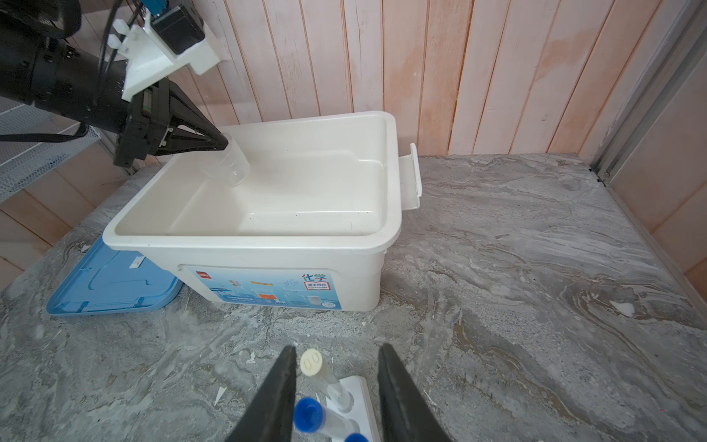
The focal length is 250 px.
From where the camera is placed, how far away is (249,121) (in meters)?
0.600

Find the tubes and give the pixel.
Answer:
(310, 363)

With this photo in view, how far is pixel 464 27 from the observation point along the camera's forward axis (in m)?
0.404

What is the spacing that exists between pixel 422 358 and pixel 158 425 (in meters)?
0.323

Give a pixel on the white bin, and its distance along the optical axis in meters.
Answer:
(249, 245), 0.225 meters

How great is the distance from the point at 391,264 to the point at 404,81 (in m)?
0.329

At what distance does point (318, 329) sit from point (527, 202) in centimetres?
40.3

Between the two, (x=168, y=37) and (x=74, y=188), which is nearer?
(x=168, y=37)

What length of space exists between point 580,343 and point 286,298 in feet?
1.150

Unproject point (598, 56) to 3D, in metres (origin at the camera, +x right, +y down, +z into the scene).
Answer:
(0.419, -0.238, 0.392)

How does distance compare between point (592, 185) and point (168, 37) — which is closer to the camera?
point (168, 37)

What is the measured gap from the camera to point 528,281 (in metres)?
0.336

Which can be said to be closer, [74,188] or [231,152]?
[231,152]

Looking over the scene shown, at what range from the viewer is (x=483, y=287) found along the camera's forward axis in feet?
1.117

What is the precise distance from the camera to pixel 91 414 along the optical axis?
312 mm

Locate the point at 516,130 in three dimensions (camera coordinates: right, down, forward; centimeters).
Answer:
(35.8, -15.9, 48.9)

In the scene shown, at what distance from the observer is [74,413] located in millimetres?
317

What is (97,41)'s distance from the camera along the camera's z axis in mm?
543

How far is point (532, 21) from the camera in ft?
1.255
